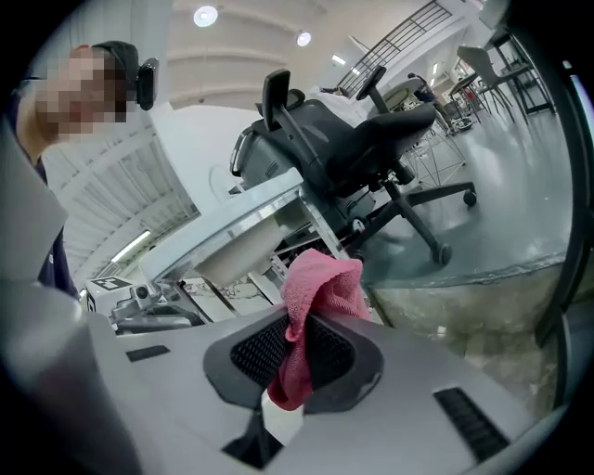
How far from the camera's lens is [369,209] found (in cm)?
95.8

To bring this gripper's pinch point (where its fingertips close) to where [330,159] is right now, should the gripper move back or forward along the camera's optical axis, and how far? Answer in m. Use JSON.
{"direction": "forward", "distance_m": 0.304}

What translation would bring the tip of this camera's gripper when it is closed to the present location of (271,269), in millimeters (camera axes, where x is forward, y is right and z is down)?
(435, -101, 59)

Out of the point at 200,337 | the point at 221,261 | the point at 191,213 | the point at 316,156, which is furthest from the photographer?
the point at 191,213

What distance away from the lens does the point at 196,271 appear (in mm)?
281

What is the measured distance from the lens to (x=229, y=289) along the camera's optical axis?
41.20 inches

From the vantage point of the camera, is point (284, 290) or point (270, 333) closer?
point (270, 333)

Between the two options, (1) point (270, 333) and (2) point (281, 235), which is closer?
(1) point (270, 333)

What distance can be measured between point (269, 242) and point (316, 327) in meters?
0.35

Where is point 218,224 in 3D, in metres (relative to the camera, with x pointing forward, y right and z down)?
(0.268, -0.167, -0.036)

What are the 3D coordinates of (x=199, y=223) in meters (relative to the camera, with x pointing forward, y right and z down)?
(0.248, -0.201, -0.036)

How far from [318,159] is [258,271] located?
1.487 feet

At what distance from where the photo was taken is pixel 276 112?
0.36m

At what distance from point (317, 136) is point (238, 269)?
74.8 cm

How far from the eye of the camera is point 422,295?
32.3 centimetres

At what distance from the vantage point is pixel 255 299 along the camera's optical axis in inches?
44.54

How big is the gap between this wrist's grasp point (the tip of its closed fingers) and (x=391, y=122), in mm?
392

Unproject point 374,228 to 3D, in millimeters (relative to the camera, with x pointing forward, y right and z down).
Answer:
(593, 344, -57)

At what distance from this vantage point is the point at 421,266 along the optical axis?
360 mm

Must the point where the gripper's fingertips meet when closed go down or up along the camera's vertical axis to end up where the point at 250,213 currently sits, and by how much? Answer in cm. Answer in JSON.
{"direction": "up", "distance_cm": 11.7}

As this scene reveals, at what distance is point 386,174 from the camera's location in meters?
0.51

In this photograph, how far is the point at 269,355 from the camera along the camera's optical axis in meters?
0.08

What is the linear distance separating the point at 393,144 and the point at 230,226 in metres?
0.44

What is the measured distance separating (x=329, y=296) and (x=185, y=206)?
4144mm

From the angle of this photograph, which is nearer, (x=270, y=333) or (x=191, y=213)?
(x=270, y=333)

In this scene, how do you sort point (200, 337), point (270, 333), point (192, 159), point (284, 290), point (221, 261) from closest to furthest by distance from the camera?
point (200, 337)
point (270, 333)
point (284, 290)
point (221, 261)
point (192, 159)

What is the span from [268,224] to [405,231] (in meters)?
0.62
